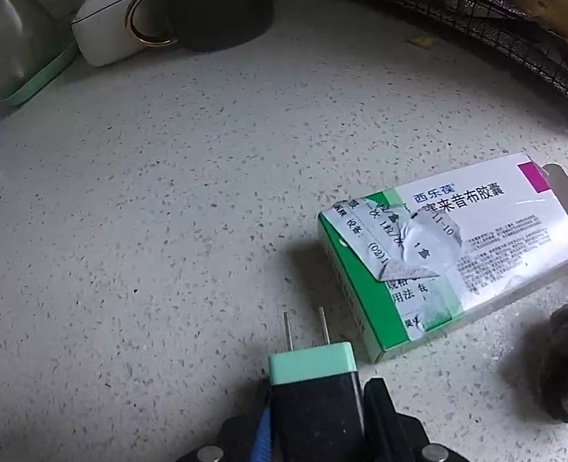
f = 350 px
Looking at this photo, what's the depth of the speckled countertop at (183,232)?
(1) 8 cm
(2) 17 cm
(2) 17 cm

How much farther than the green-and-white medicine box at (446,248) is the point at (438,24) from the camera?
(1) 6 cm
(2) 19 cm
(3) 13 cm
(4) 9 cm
(3) 13 cm

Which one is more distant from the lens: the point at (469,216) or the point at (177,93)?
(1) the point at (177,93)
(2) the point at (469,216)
(1) the point at (177,93)

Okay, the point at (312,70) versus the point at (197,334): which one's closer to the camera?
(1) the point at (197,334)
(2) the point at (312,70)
(1) the point at (197,334)

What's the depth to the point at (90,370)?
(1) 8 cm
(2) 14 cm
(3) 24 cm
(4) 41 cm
(2) 14 cm

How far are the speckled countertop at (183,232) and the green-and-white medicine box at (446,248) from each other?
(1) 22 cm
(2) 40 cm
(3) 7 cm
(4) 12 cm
(4) 12 cm

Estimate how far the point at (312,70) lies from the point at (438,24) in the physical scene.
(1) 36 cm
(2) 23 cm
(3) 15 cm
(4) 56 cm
(3) 15 cm

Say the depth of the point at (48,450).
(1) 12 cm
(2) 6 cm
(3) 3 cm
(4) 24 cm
(1) 12 cm

